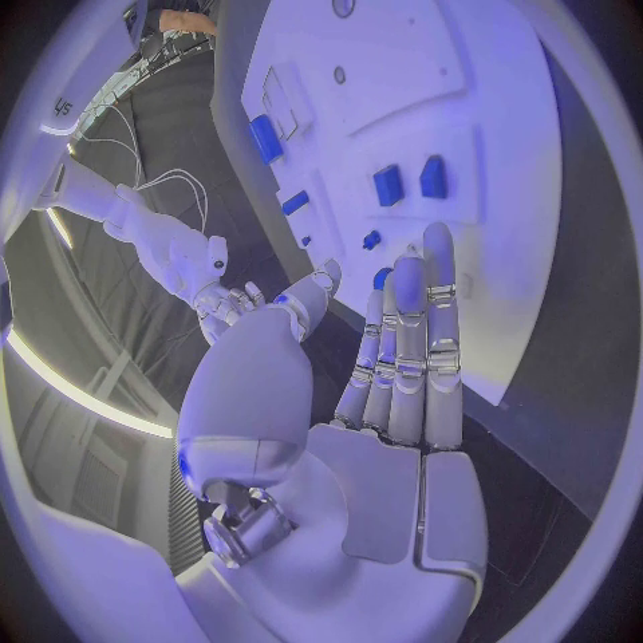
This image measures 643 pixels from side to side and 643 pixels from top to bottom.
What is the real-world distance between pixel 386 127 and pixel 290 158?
18.1cm

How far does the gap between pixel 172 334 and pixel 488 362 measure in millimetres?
1413

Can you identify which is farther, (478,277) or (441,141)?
(478,277)

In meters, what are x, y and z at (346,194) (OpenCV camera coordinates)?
(0.023, -0.113, 0.183)

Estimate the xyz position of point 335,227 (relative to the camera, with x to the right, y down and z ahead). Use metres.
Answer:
(0.014, -0.104, 0.233)

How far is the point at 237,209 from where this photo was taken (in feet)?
3.431

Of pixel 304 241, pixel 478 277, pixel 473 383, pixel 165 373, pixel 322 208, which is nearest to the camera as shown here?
pixel 478 277

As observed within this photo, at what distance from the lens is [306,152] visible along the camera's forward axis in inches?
7.63

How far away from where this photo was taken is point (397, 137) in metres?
0.100

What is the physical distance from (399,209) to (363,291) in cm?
13.7

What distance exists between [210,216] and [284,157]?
3.436ft

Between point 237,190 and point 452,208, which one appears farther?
point 237,190

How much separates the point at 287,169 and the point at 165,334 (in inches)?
47.64

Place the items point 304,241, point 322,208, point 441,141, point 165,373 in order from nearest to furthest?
point 441,141 < point 322,208 < point 304,241 < point 165,373

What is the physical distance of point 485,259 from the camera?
0.318ft

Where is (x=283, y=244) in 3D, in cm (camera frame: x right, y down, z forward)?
(-13.2, -19.9, 54.9)

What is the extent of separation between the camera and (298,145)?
0.647 feet

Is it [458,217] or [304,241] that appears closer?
[458,217]

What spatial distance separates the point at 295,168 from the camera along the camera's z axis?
233 millimetres

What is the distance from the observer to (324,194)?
0.696ft

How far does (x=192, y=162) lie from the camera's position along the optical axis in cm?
81.8

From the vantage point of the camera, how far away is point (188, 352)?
1.016 metres

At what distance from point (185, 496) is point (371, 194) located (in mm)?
1554
